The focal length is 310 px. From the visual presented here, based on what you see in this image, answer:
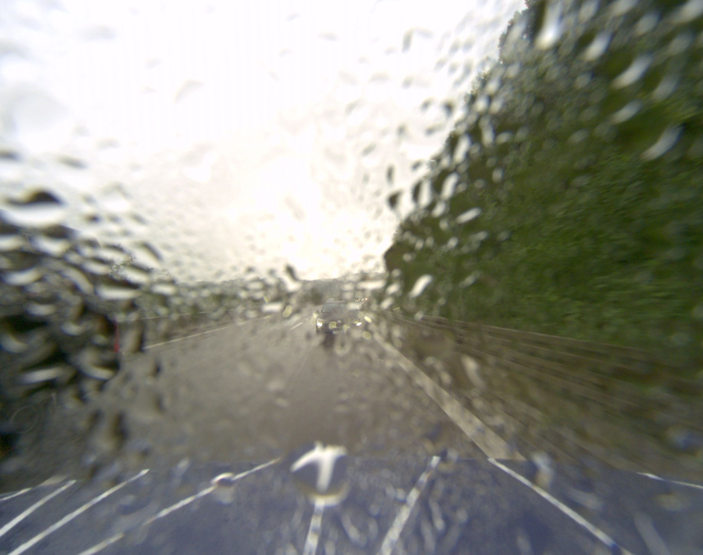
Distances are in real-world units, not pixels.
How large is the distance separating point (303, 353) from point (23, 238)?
6.94 metres

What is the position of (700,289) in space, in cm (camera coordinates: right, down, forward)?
(508, 20, 488)

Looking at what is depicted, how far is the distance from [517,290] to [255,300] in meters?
50.7

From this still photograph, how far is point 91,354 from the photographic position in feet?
12.5

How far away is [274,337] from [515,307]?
9.30 m

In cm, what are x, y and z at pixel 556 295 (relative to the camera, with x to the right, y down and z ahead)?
(417, 40, 663)

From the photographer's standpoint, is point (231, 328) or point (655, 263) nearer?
point (655, 263)

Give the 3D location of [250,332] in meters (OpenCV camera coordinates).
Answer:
(-5.20, 2.83, 15.50)

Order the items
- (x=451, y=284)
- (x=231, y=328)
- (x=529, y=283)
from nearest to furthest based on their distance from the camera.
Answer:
1. (x=529, y=283)
2. (x=451, y=284)
3. (x=231, y=328)

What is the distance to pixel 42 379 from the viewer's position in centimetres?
317

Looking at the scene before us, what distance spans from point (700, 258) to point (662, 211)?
1.00 metres

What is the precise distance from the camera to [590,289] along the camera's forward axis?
659cm

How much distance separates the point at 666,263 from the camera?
5.18 m

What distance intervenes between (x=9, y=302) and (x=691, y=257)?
8713 mm

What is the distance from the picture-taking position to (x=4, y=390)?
9.21 ft

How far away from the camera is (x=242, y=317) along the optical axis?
2433 cm

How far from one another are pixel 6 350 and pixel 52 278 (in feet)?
3.40

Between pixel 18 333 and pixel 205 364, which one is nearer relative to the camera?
pixel 18 333

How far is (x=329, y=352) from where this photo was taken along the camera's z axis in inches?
374

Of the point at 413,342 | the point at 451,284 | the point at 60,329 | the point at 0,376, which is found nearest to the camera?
the point at 0,376

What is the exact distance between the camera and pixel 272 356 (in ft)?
29.2

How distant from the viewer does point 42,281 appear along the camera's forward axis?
344 cm
